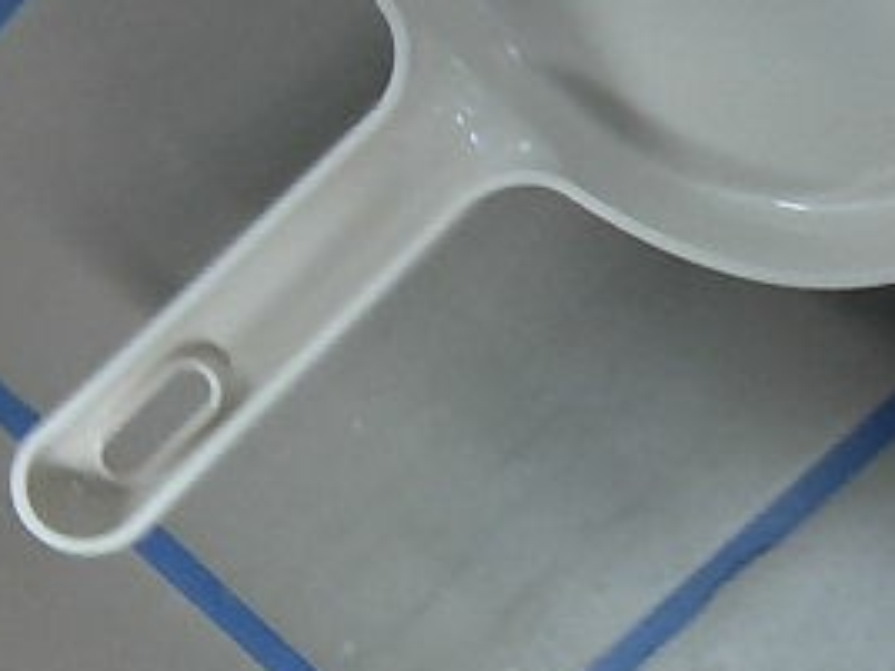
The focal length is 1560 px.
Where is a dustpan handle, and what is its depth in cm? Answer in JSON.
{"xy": [125, 445], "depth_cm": 34.7}
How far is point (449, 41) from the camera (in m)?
0.356
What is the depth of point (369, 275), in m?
0.330
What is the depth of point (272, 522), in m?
0.419
